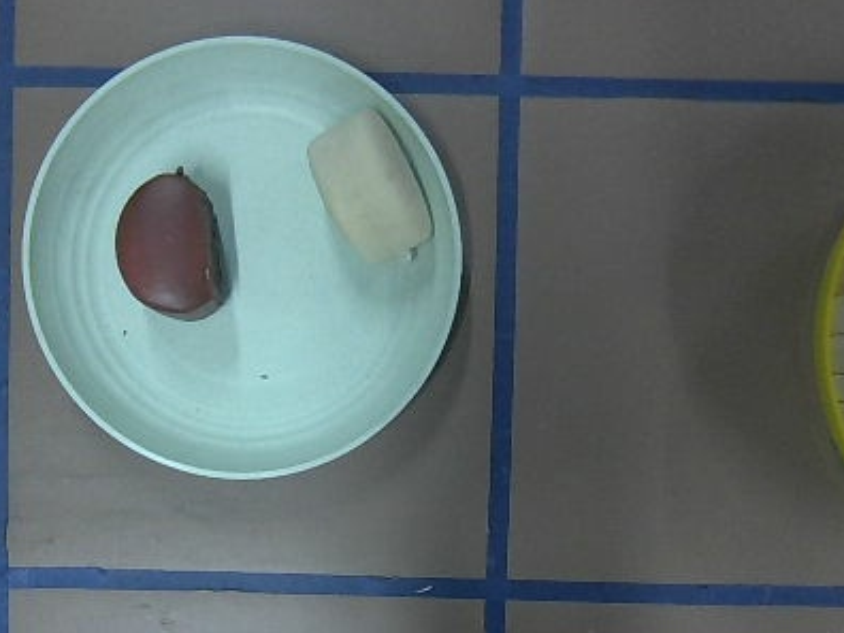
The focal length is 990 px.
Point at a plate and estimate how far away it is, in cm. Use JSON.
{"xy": [322, 339], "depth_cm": 47.1}
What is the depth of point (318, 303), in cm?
47.1
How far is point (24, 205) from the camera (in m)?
0.474
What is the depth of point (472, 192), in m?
0.471
